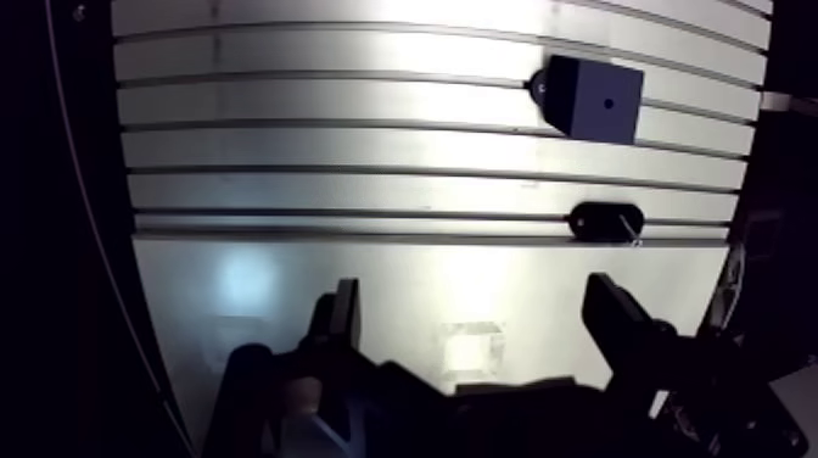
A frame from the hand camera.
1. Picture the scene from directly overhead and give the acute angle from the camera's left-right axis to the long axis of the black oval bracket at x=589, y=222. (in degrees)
1°
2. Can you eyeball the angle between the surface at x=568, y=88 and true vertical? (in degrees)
7°
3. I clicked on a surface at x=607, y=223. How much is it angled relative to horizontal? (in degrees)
24°
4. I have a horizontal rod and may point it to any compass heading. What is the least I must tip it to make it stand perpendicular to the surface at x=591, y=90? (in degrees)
88°
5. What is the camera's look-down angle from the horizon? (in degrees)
67°
